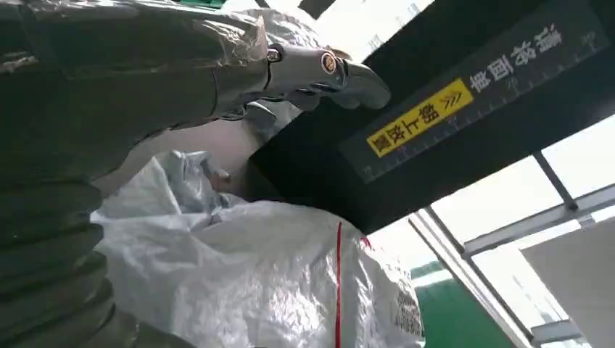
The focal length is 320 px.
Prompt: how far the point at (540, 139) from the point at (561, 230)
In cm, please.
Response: 187.9

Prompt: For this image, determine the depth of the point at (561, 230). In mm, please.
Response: 1654

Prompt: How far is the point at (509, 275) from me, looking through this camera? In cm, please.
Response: 186.0

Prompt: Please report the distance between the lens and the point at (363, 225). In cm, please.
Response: 31.0

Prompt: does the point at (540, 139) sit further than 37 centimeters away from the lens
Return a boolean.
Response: False

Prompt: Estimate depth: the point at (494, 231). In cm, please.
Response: 187.8

